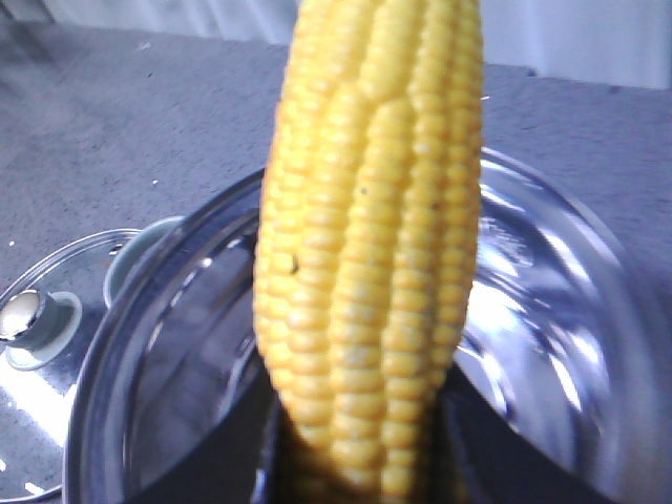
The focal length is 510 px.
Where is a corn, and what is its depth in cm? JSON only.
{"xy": [364, 261], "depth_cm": 8.1}
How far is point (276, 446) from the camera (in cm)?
7.7
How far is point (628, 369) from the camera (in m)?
0.17
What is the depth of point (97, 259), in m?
0.50
